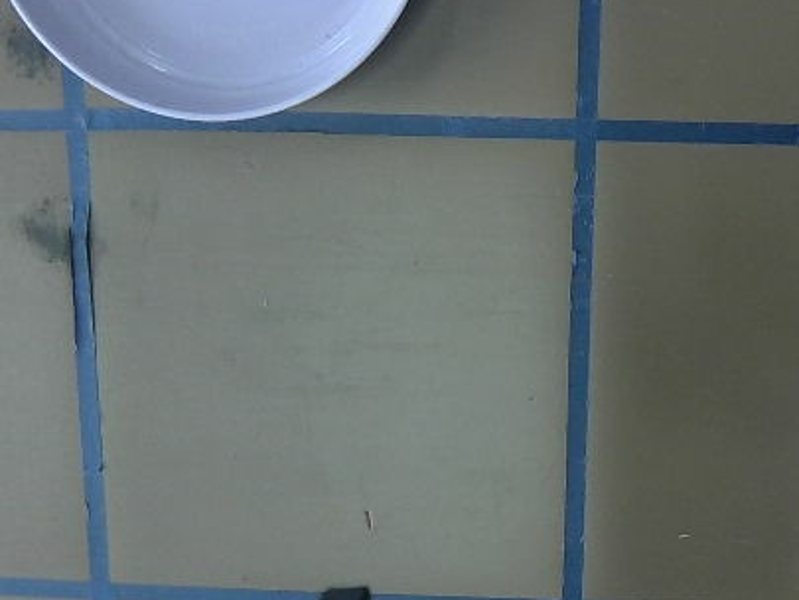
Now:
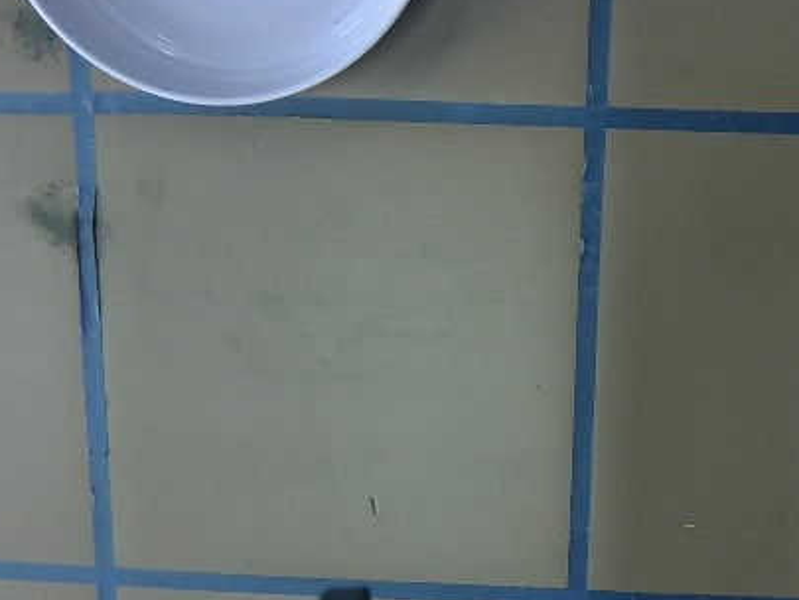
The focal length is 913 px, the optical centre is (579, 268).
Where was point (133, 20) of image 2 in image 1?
[126, 37]
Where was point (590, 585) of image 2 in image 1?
[586, 596]
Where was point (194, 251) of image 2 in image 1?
[187, 266]
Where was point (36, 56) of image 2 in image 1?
[30, 73]
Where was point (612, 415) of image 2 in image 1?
[606, 426]
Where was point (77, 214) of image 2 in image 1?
[71, 230]
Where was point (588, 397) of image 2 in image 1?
[582, 408]
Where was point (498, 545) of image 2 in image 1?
[492, 557]
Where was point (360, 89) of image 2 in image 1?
[351, 104]
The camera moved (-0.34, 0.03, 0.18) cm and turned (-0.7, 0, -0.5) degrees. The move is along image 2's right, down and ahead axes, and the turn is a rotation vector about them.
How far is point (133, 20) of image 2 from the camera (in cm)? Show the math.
In image 1: (126, 37)
Lens distortion: small
Corrected for the turn = (126, 37) rotated by (0.7, 0, 0.5) degrees = (127, 21)
Shift in x = 127 − 133 = -6 px, too small to triangulate
Depth by eye ≈ 41.1 cm
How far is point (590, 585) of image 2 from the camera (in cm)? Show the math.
In image 1: (586, 596)
Lens distortion: small
Corrected for the turn = (586, 596) rotated by (0.7, 0, 0.5) degrees = (583, 584)
Shift in x = 583 − 590 = -7 px, too small to triangulate
Depth by eye ≈ 45.5 cm
